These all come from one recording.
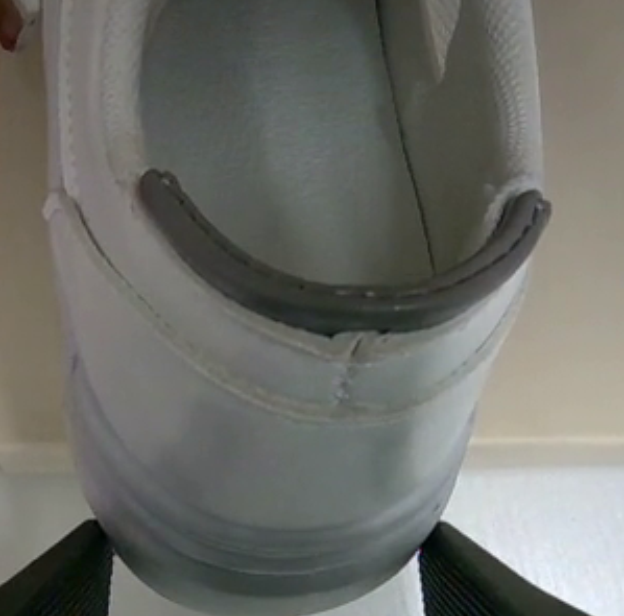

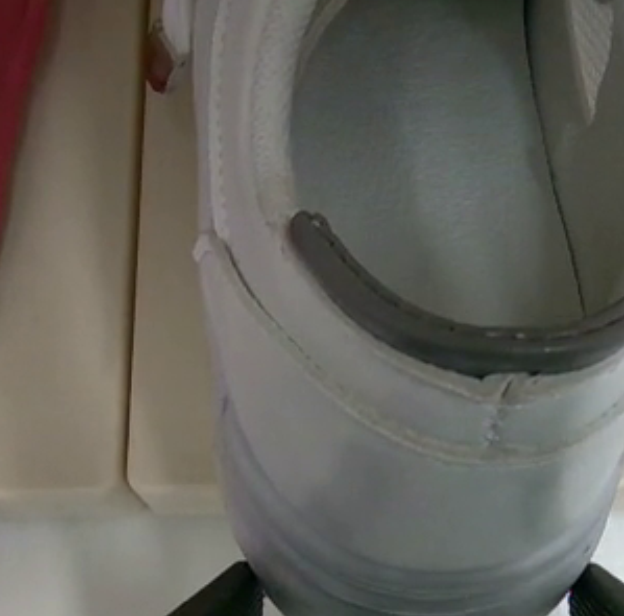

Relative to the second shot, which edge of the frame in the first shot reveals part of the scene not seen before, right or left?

right

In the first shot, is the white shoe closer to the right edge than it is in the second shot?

no

